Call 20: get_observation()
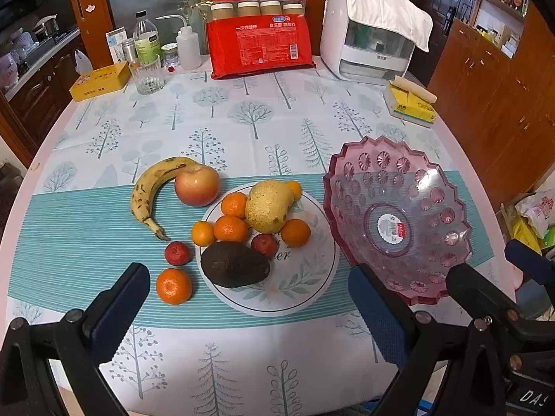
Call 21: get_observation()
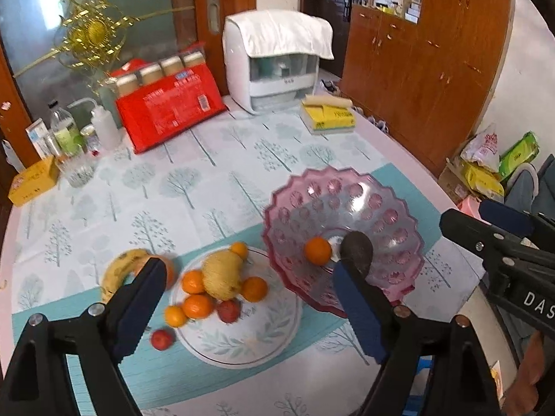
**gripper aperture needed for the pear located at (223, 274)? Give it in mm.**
56 millimetres.

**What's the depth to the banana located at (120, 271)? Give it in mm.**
346 millimetres.

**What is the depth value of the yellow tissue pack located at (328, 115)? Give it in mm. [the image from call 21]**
575 millimetres.

